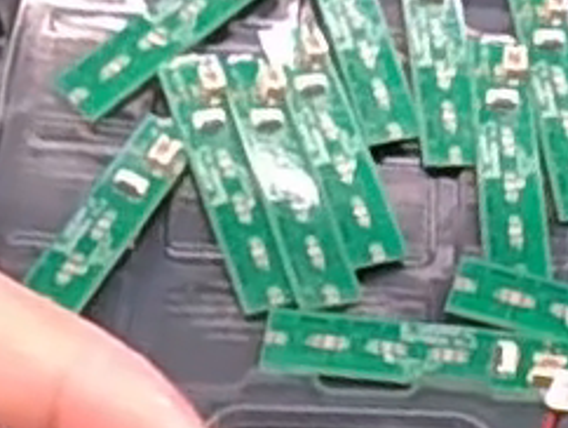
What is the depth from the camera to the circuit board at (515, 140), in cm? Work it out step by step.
Opposite edges: (501, 35), (517, 268)
True size parallel to the image plane ~ 6.5 cm
Size in pixels = sqrt((517 - 501)**2 + (268 - 35)**2) = 234 px
Focal length ~ 1480 px
Depth = focal length * true size / size in pixels = 1480 * 6.5 / 234 = 41.1 cm
